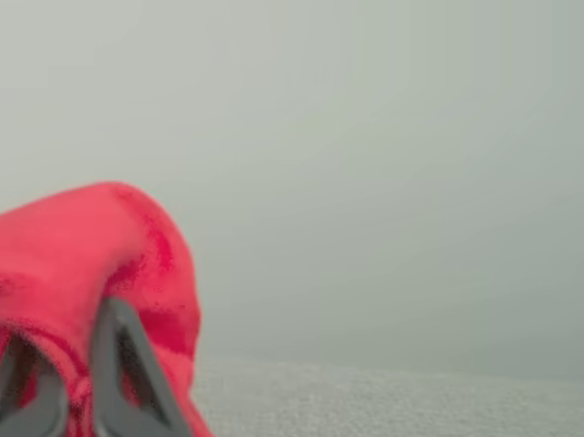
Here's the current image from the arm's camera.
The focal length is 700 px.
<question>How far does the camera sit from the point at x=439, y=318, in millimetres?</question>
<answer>743 millimetres.</answer>
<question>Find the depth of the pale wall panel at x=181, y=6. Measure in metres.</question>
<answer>0.637 metres.</answer>
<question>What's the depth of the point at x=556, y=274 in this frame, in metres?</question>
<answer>0.723 metres.</answer>
